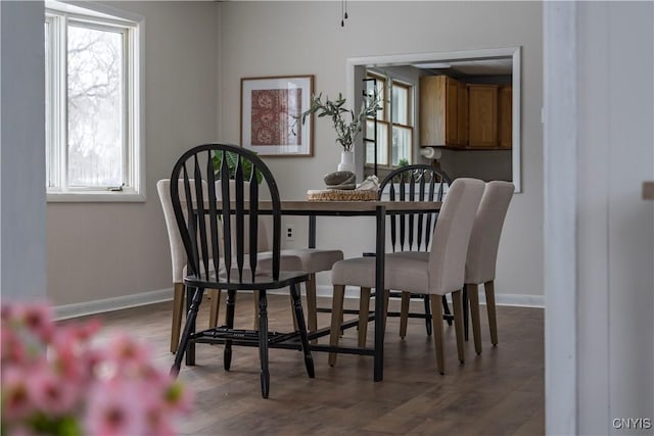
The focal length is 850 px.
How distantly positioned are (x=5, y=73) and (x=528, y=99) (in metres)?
4.61

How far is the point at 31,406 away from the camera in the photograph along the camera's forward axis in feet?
1.84

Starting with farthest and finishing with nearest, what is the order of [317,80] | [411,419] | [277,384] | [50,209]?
[317,80] → [50,209] → [277,384] → [411,419]

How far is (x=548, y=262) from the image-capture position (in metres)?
2.03

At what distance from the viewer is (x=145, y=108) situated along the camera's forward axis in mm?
6359

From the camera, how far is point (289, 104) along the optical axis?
22.9 ft

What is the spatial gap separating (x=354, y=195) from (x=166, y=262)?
2965 mm

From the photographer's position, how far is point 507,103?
31.4 feet

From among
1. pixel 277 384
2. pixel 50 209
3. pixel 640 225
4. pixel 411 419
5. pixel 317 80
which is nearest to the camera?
pixel 640 225

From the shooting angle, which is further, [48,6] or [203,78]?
[203,78]

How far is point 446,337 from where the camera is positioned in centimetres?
484

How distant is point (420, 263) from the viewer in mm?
3748

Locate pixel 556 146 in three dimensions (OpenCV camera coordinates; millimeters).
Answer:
(544, -170, 2006)

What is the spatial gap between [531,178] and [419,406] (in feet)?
11.1

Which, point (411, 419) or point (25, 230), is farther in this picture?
point (411, 419)

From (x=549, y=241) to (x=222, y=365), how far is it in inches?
89.0

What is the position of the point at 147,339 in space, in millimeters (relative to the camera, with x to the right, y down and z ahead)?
(-980, 664, 4621)

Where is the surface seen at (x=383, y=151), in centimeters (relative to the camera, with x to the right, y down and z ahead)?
(57, -66, 845)

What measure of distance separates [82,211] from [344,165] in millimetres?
2214

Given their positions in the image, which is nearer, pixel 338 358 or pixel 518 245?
pixel 338 358

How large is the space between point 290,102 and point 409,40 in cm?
111

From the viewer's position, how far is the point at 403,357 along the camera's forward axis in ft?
13.6

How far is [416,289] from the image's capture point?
3730 millimetres
